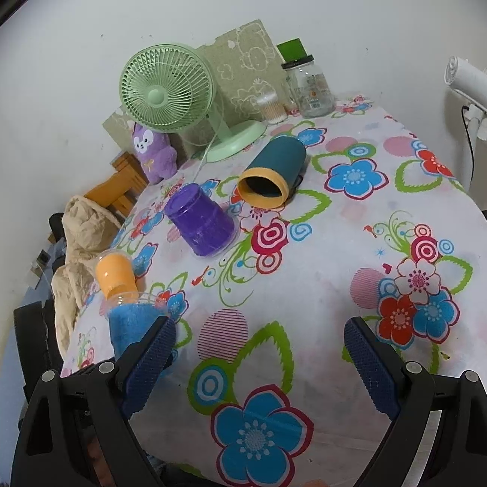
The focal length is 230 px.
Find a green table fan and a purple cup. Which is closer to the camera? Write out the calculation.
Green table fan: pixel (168, 88), depth ≈ 32.9 cm
Purple cup: pixel (205, 227), depth ≈ 26.1 cm
Compare the depths: 26.1 < 32.9
Closer: purple cup
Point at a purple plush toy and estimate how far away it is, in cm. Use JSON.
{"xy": [156, 156], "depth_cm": 57.1}
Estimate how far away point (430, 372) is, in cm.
11.0
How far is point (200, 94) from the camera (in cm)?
35.7
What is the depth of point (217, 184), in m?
0.421
